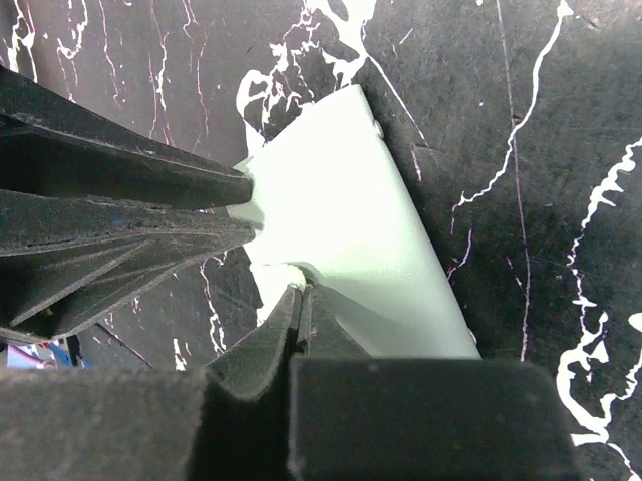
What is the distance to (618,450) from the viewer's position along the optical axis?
0.421 feet

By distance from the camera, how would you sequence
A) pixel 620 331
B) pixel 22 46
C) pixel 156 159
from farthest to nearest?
1. pixel 22 46
2. pixel 156 159
3. pixel 620 331

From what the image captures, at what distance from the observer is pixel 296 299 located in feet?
0.421

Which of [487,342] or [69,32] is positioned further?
[69,32]

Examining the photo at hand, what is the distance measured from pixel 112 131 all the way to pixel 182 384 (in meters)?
0.119

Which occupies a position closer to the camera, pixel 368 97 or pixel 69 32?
pixel 368 97

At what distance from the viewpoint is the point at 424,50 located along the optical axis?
12.5 cm

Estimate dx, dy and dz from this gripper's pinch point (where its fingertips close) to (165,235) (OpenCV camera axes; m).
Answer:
(-0.044, -0.021, -0.009)

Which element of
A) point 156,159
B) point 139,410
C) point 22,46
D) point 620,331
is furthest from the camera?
point 22,46

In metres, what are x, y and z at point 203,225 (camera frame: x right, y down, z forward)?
(-0.038, -0.005, 0.141)

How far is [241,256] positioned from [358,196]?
83mm

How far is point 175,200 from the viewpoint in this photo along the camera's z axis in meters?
0.160

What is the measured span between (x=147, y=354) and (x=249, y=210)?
0.642 ft

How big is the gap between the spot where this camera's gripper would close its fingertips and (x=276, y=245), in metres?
0.025

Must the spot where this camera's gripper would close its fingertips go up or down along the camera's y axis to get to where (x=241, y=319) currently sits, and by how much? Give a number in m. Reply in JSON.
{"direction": "down", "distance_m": 0.021}

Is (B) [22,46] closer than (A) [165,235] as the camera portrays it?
No

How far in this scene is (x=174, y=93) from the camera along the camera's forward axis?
7.76 inches

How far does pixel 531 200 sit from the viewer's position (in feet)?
0.395

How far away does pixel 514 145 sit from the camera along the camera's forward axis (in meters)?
0.118

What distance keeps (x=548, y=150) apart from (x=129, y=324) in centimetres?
29.1

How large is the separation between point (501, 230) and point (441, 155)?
0.094 feet

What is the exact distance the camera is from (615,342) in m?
0.119

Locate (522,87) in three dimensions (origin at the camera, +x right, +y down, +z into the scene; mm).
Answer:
(53, -40, 113)

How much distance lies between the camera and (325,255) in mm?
154

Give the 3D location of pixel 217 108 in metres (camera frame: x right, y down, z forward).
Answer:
(-0.044, -0.055, 0.183)

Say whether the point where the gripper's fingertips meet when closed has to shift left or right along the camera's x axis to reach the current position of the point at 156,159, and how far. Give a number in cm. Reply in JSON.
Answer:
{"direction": "left", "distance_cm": 4.6}

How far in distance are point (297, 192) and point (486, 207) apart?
63 millimetres
